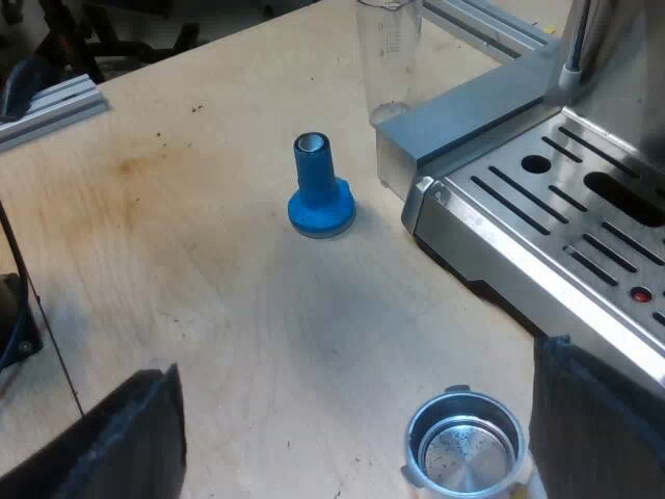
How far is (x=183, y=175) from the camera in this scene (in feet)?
1.73

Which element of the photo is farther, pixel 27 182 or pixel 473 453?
pixel 27 182

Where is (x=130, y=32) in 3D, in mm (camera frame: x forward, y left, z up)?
(1919, 633, 684)

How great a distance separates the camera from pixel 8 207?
0.52 m

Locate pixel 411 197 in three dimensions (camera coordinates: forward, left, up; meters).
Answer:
(0.432, -0.048, 0.043)

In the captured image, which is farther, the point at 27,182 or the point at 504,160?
the point at 27,182

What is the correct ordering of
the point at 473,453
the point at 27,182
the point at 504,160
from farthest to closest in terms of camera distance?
1. the point at 27,182
2. the point at 504,160
3. the point at 473,453

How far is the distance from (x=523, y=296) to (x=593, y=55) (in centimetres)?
16.9

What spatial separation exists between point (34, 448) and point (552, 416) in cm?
35.4

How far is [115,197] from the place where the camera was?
1.694ft

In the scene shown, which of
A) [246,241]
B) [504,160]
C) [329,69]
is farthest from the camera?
[329,69]

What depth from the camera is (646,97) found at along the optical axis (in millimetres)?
398

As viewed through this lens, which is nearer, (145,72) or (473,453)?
(473,453)

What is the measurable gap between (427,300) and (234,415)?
0.14 meters

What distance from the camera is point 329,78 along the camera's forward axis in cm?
60.7

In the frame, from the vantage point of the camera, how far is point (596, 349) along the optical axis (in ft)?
1.13

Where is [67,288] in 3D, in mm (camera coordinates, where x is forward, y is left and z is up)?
(455, 195, -20)

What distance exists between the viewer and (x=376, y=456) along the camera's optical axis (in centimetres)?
35.4

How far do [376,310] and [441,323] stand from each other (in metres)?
0.04

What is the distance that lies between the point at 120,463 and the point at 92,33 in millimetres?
2031

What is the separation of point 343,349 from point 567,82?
23.6cm

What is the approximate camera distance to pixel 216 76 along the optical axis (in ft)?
2.05

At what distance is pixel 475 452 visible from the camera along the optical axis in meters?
0.33
